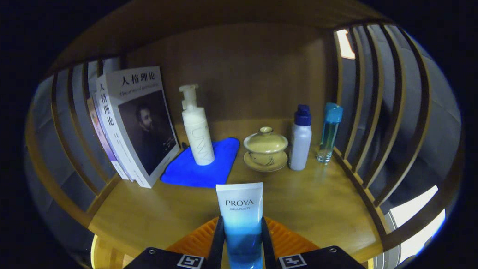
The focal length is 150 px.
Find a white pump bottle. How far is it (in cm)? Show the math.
Pixel: (197, 128)
Opposite edges: (184, 127), (207, 122)
Span in the image = √((207 - 184)² + (127 - 122)²) = 24 px
Physical span ≈ 4.3 cm
Depth = focal length · physical span / span in the image = 150 · 4.3 / 24 = 26.9 cm
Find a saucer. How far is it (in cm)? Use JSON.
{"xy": [270, 168], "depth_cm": 28.1}
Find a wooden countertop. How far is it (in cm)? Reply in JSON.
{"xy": [311, 205], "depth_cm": 21.2}
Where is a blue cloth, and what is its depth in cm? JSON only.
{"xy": [207, 170], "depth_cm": 28.3}
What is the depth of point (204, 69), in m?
0.280
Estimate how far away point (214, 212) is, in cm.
21.9
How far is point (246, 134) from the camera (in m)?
0.379
